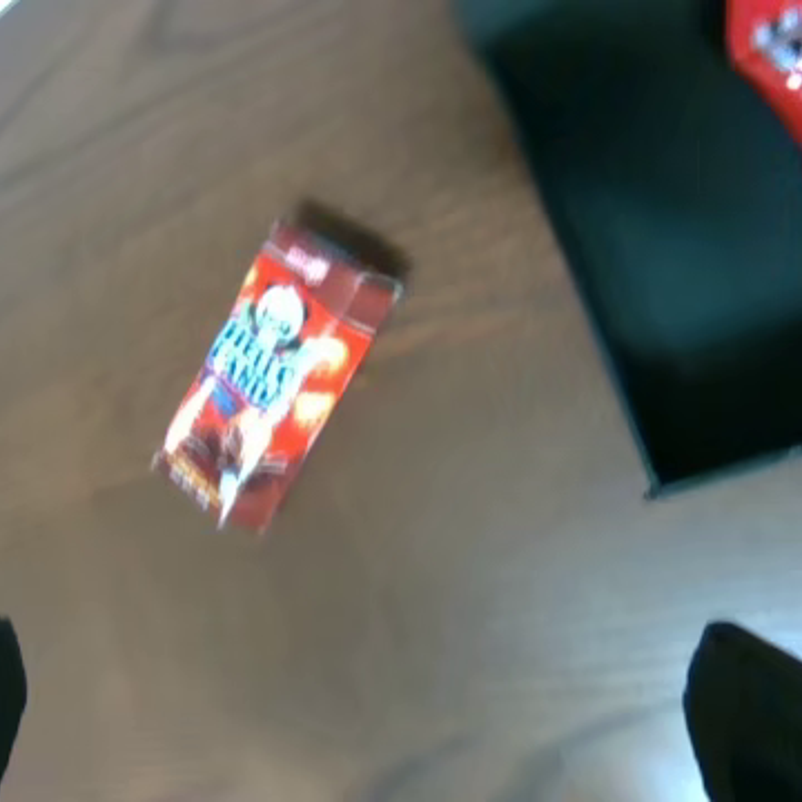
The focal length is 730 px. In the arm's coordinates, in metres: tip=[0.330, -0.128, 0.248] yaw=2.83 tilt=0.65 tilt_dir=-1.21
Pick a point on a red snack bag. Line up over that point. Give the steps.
Red snack bag: pixel (315, 301)
Where the gripper would land: (585, 500)
Gap right in the picture ≈ -0.116 m
Gap up in the picture ≈ 0.090 m
Picture right, in the arm's axes = (cos(yaw), sin(yaw)) = (cos(2.83), sin(2.83)) = (-0.952, 0.307)
Picture up, in the arm's axes = (-sin(yaw), cos(yaw)) = (-0.307, -0.952)
Move = gap right × picture right + gap up × picture up = -0.116 × (-0.952, 0.307) + 0.090 × (-0.307, -0.952) = (0.083, -0.121) m
New position = tip + move = (0.330, -0.128) + (0.083, -0.121) = (0.413, -0.249) m
Distance to move = √(0.083² + (-0.121)²) = 0.147 m
Lined up to begin with (within 0.02 m)? 0.147 ≥ 0.02, so no
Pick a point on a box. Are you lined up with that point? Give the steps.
Box: pixel (662, 152)
Where the gripper would land: (585, 500)
Gap right in the picture ≈ 0.034 m
Gap up in the picture ≈ 0.152 m
Picture right, in the arm's axes = (cos(yaw), sin(yaw)) = (cos(2.83), sin(2.83)) = (-0.952, 0.307)
Picture up, in the arm's axes = (-sin(yaw), cos(yaw)) = (-0.307, -0.952)
Move = gap right × picture right + gap up × picture up = 0.034 × (-0.952, 0.307) + 0.152 × (-0.307, -0.952) = (-0.079, -0.134) m
New position = tip + move = (0.330, -0.128) + (-0.079, -0.134) = (0.251, -0.262) m
Distance to move = √((-0.079)² + (-0.134)²) = 0.156 m
Lined up (within 0.02 m)? 0.156 ≥ 0.02, so no
